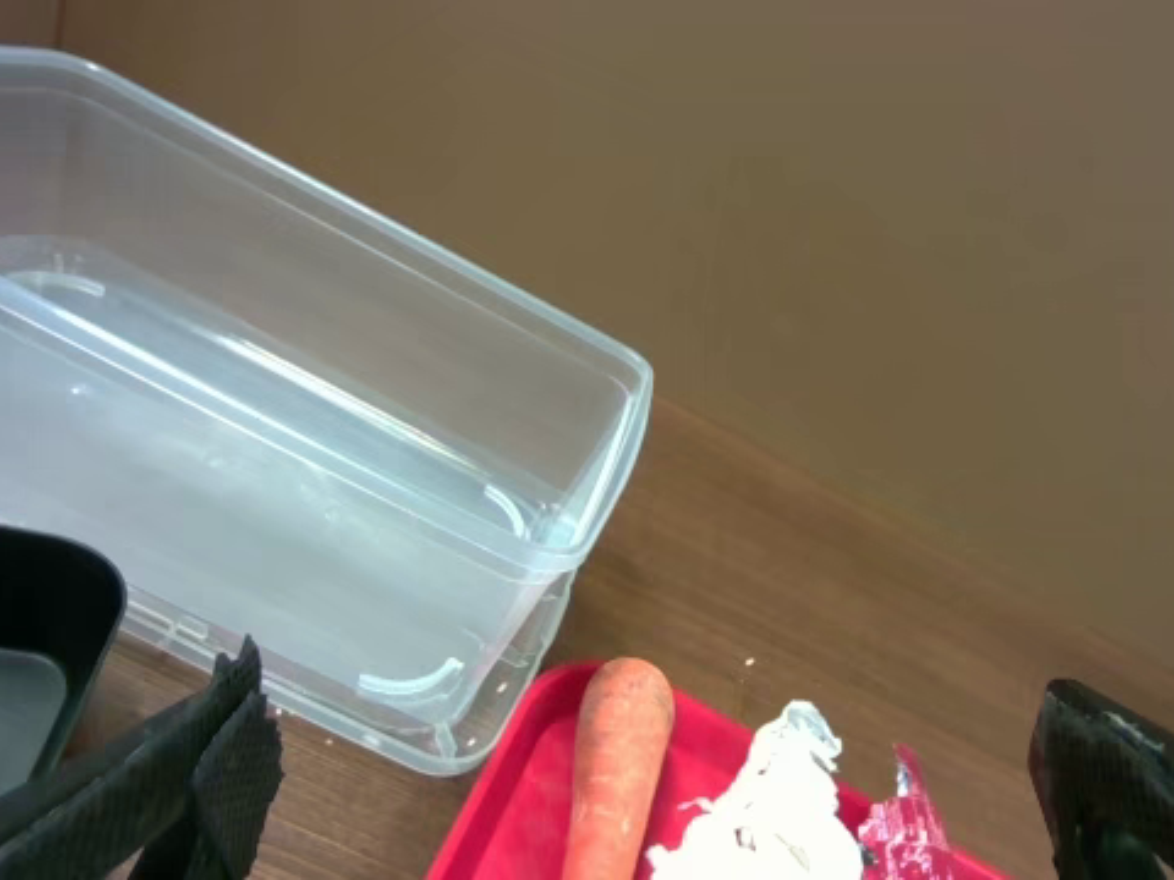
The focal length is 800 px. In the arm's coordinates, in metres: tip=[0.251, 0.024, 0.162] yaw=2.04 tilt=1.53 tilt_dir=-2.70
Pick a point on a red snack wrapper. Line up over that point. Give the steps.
Red snack wrapper: at (901, 829)
Going straight down, the gripper lands: below the picture
Offset right in the picture: about 0.189 m
Offset up in the picture: about 0.136 m
Picture right, in the arm's axes = (cos(yaw), sin(yaw)) = (cos(2.04), sin(2.04)) = (-0.452, 0.892)
Picture up, in the arm's axes = (-sin(yaw), cos(yaw)) = (-0.892, -0.452)
Move = offset right * picture right + offset up * picture up = 0.189 * (-0.452, 0.892) + 0.136 * (-0.892, -0.452) = (-0.207, 0.107) m
New position = tip + move = (0.251, 0.024) + (-0.207, 0.107) = (0.044, 0.131) m
Distance to move = sqrt((-0.207)^2 + 0.107^2) = 0.233 m
Lined up before moving (within 0.02 m)? 0.233 >= 0.02, so no
